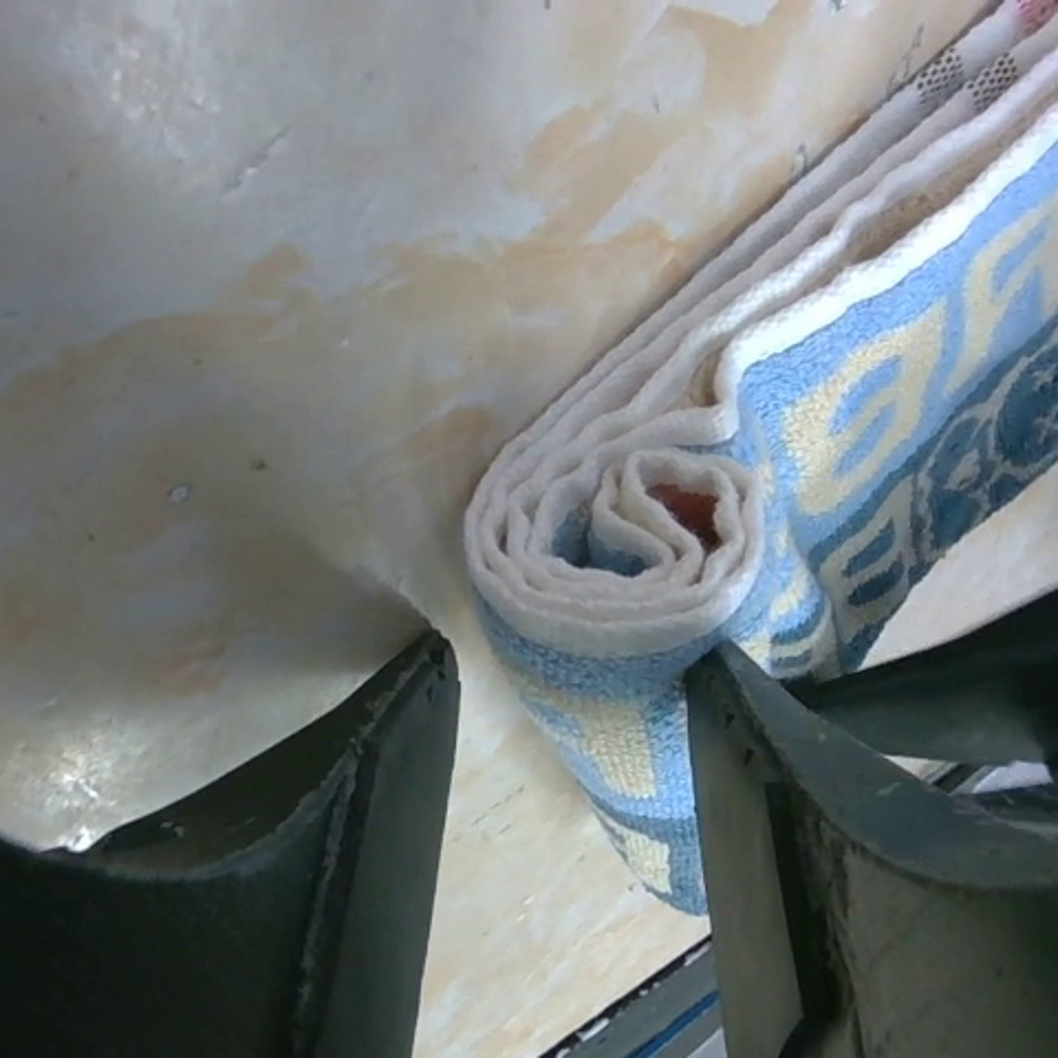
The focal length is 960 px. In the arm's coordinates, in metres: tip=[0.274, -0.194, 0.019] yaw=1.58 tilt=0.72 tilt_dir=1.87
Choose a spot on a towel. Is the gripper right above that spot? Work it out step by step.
Towel: at (922, 325)
Spot straight below the gripper: (564, 652)
Offset right in the picture ≈ 0.073 m
Offset up in the picture ≈ 0.035 m
Picture right, in the arm's axes = (cos(yaw), sin(yaw)) = (cos(1.58), sin(1.58)) = (-0.009, 1.000)
Picture up, in the arm's axes = (-sin(yaw), cos(yaw)) = (-1.000, -0.009)
Move = offset right × picture right + offset up × picture up = 0.073 × (-0.009, 1.000) + 0.035 × (-1.000, -0.009) = (-0.036, 0.073) m
New position = tip + move = (0.274, -0.194) + (-0.036, 0.073) = (0.238, -0.121) m
Distance to move = √((-0.036)² + 0.073²) = 0.081 m
Lined up (within 0.02 m)? 0.081 ≥ 0.02, so no
